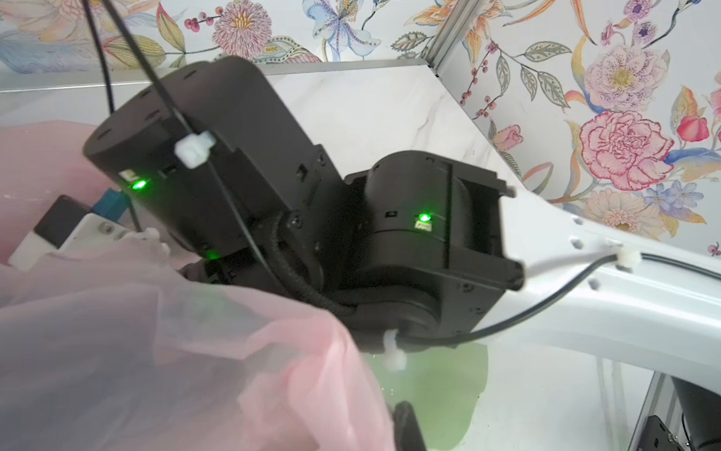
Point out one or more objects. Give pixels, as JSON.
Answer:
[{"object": "pale pink translucent plastic bag", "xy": [107, 381]}]

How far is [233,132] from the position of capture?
0.127 m

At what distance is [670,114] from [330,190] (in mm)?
681

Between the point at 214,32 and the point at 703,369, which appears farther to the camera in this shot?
the point at 214,32

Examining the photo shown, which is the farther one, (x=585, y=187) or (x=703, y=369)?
(x=585, y=187)

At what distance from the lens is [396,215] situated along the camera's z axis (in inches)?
6.09

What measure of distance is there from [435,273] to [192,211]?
0.096 m

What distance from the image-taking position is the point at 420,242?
0.144 meters

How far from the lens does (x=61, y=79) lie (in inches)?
17.22

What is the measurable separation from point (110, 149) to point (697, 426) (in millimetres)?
349

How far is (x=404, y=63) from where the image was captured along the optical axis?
0.772 m

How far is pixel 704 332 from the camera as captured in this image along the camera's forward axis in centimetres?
14.7

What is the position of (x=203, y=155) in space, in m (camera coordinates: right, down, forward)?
(-0.052, -0.022, 0.127)

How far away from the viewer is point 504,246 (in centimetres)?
15.1

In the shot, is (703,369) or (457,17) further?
(457,17)

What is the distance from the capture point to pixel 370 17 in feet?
2.208

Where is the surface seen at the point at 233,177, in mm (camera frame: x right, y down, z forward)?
(-45, -16, 136)

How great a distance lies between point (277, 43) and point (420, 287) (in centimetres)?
57.2
